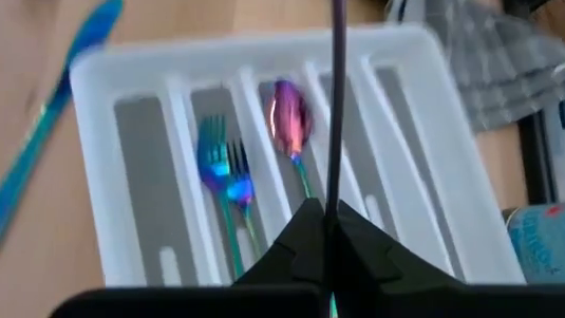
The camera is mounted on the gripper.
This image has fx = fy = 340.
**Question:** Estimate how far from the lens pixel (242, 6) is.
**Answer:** 32.5 centimeters.

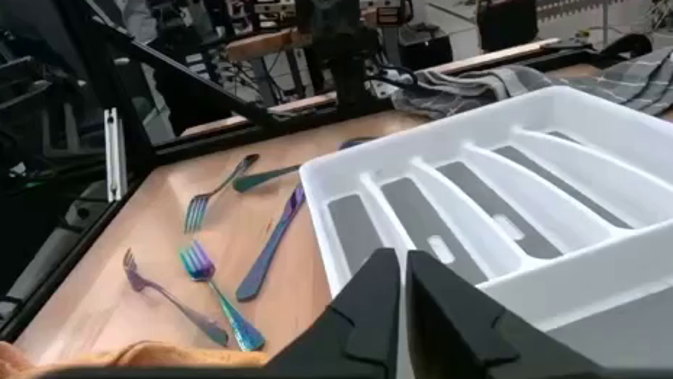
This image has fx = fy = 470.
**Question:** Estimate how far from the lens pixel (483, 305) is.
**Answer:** 7.4 centimeters.

